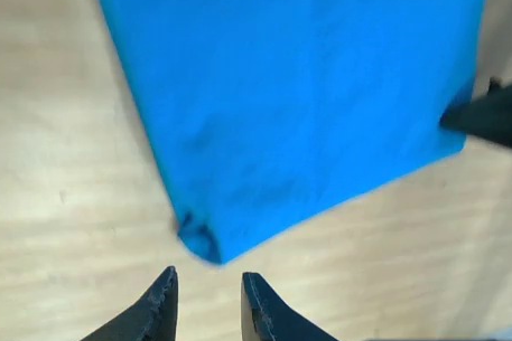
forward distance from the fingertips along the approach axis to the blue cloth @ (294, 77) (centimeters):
14.0
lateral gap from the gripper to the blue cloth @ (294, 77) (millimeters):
right 45
